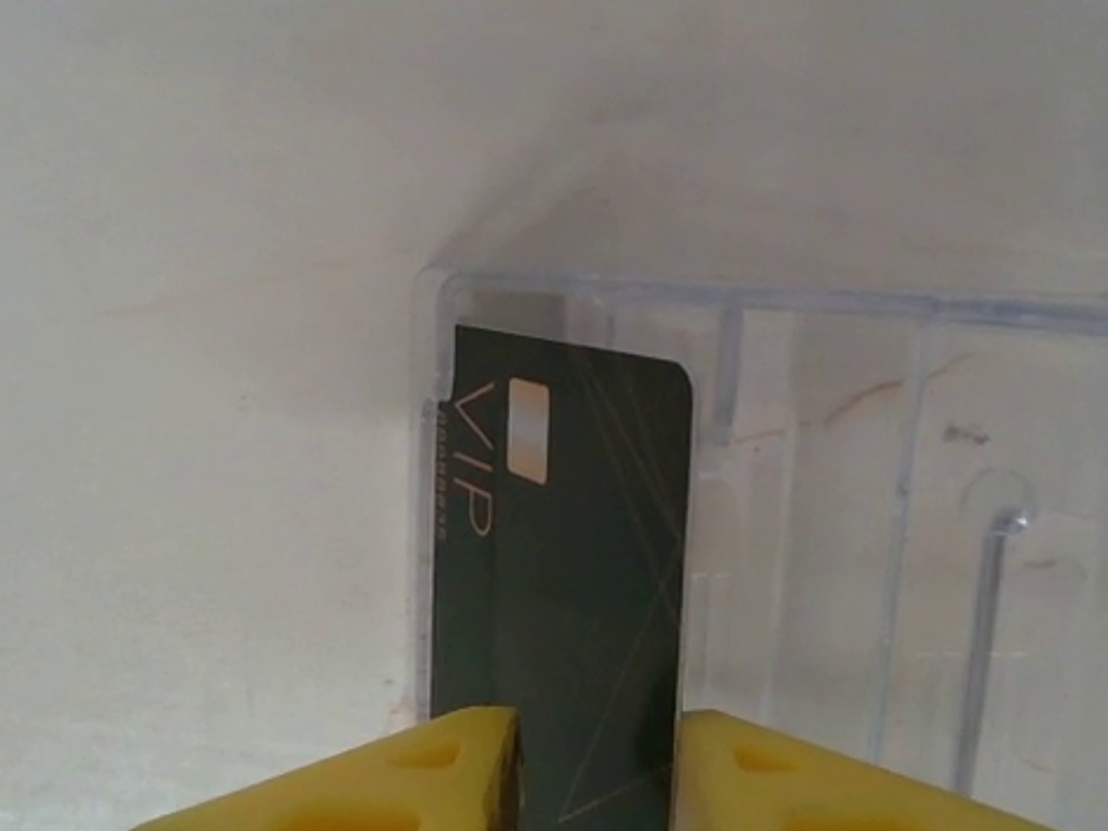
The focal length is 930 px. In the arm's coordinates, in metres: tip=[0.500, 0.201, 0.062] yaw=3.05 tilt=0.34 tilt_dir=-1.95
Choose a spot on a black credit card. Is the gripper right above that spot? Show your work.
Black credit card: at (571, 562)
Going straight down, the gripper lands at: (594, 735)
Offset right in the picture ≈ -0.002 m
Offset up in the picture ≈ 0.017 m
Picture right, in the arm's axes = (cos(yaw), sin(yaw)) = (cos(3.05), sin(3.05)) = (-0.996, 0.091)
Picture up, in the arm's axes = (-sin(yaw), cos(yaw)) = (-0.091, -0.996)
Move = offset right · picture right + offset up · picture up = -0.002 · (-0.996, 0.091) + 0.017 · (-0.091, -0.996) = (0.000, -0.017) m
Target = tip + move = (0.500, 0.201) + (0.000, -0.017) = (0.500, 0.184) m
Length of the move = √(0.000² + (-0.017)²) = 0.017 m
Lined up (within 0.02 m)? 0.017 < 0.02, so yes
